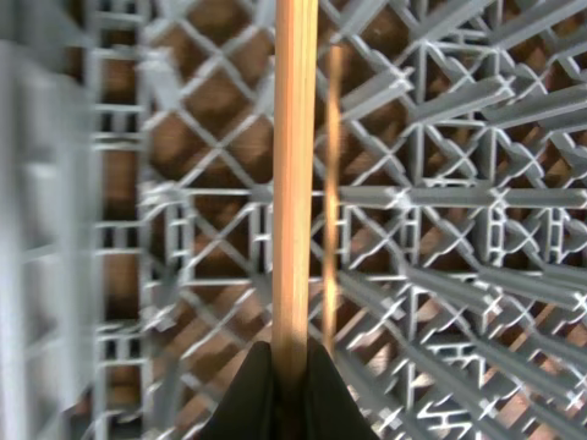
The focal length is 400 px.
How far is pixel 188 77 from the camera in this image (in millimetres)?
238

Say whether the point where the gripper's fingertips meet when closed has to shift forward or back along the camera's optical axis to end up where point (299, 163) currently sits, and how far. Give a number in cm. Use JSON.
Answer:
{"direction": "back", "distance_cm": 2.2}

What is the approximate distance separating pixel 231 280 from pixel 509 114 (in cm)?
20.6

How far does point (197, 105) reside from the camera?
240 mm

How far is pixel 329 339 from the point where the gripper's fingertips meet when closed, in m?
0.17

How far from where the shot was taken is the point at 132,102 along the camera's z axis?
23.1cm

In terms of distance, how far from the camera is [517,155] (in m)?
0.28

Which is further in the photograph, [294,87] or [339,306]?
[339,306]

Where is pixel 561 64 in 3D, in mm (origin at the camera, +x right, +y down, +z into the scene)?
(190, -110, 281)

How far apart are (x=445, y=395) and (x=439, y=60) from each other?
0.23m

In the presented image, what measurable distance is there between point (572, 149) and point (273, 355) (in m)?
0.30

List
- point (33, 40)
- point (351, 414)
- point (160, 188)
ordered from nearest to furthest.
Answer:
1. point (351, 414)
2. point (33, 40)
3. point (160, 188)

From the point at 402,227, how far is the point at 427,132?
0.07 m

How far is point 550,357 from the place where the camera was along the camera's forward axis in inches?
11.43

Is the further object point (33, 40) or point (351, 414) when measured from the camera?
point (33, 40)

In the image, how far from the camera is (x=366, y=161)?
25.8 centimetres

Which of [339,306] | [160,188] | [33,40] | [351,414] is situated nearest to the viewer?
[351,414]

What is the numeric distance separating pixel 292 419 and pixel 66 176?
0.556 feet

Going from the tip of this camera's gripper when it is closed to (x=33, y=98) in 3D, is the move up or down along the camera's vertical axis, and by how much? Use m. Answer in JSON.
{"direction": "up", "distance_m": 0.084}

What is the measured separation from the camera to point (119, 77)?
0.749 feet

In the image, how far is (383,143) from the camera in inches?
10.19

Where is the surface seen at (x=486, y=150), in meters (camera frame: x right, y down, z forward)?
(0.133, -0.048, 0.275)

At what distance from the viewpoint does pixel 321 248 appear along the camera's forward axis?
0.25m

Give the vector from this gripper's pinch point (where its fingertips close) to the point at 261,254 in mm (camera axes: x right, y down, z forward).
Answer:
(-19, -12, 157)

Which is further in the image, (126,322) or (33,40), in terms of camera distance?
(126,322)

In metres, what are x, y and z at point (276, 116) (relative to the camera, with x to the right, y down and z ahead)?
(-0.003, -0.019, 0.073)

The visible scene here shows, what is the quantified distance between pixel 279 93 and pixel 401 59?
21.4 cm
